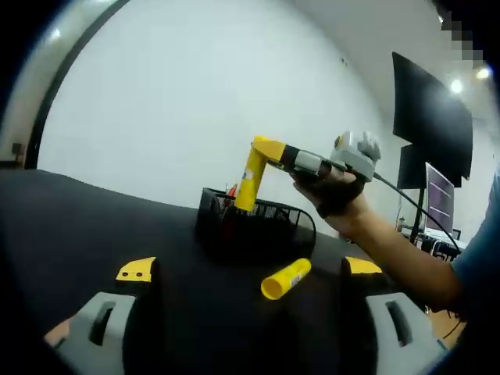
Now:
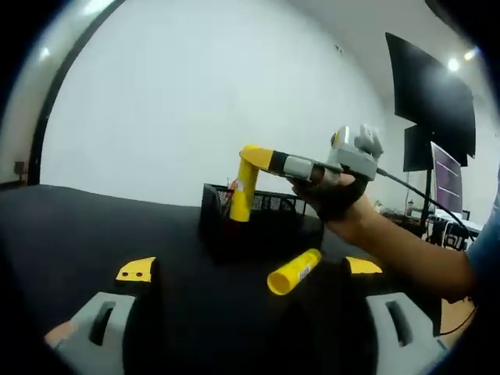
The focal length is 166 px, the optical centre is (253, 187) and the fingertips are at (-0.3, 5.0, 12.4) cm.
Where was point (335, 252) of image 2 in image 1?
[326, 261]
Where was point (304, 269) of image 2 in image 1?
[295, 277]
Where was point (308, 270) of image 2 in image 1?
[299, 278]
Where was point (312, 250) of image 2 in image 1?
[303, 260]
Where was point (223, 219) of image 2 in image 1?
[220, 222]
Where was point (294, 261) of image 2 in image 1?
[287, 268]
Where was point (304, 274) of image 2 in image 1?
[295, 281]
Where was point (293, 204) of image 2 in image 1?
[287, 214]
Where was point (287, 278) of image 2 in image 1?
[279, 284]
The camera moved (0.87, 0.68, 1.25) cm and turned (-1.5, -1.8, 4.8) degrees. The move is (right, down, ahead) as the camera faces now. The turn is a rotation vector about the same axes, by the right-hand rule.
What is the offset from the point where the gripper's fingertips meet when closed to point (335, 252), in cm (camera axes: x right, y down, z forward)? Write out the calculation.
In image 1: (326, 261)
Lens distortion: too large to triangulate
Depth ≈ 28.7 cm
Right of the camera ≈ 16.6 cm
Down from the camera ≈ 13.2 cm
From the fingertips = (right, down, depth) - fingertips = (16.6, 13.2, 28.7) - (-0.3, 5.0, 12.4) = (16.9, 8.2, 16.3) cm
Between the fingers? no
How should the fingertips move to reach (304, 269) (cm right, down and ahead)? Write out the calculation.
In image 1: (295, 277)
Lens distortion: too large to triangulate
Depth ≈ 17.6 cm
Right of the camera ≈ 6.2 cm
Down from the camera ≈ 10.0 cm
From the fingertips = (right, down, depth) - fingertips = (6.2, 10.0, 17.6) - (-0.3, 5.0, 12.4) = (6.5, 5.0, 5.2) cm
Between the fingers? no
